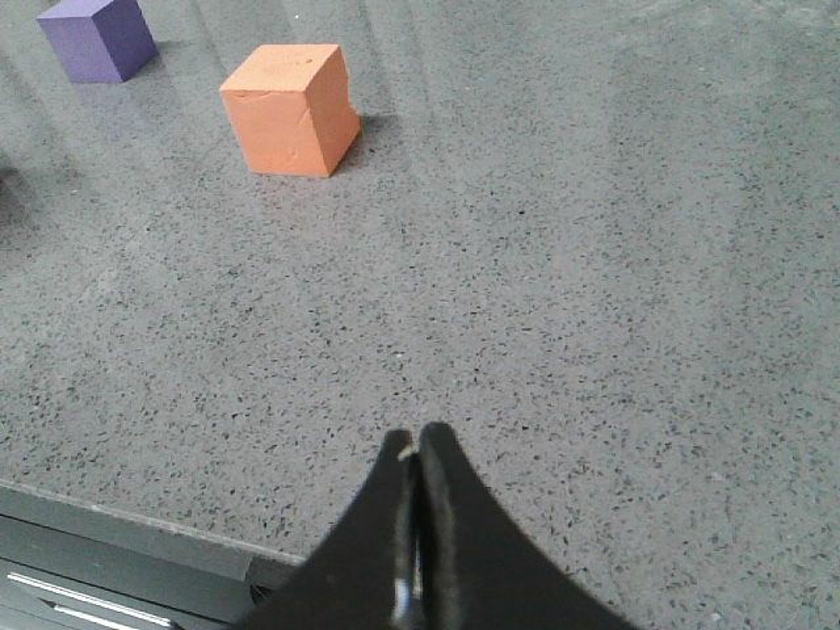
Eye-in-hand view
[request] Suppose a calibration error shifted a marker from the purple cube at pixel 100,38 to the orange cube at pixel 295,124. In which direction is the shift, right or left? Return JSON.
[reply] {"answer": "right"}
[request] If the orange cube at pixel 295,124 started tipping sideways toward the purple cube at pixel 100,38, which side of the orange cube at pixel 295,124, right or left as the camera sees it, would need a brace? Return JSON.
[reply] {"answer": "left"}
